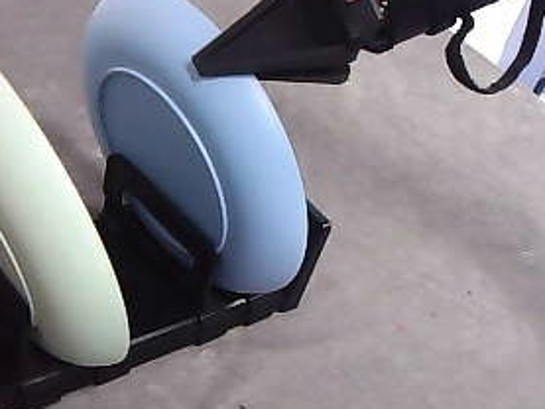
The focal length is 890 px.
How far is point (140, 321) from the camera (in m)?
0.57
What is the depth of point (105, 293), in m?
0.41
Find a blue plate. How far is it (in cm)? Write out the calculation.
Pixel: (207, 140)
Edges: (97, 5), (298, 270)
Span in the image = sqrt((298 - 97)^2 + (270 - 5)^2) = 333 px
Real span: about 18.3 cm
Distance = focal length * real span / span in the image = 890 * 18.3 / 333 = 48.9 cm
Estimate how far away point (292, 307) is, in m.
0.64
